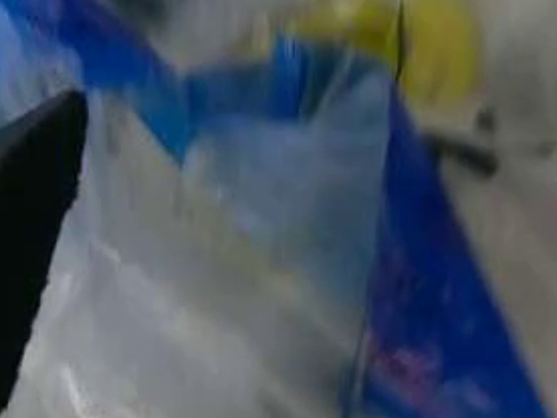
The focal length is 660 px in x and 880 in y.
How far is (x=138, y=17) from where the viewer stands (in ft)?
0.834

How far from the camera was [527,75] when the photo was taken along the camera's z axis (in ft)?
0.767

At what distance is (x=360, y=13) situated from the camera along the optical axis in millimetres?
274

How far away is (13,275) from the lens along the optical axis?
0.101 metres

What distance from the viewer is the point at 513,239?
0.234 metres
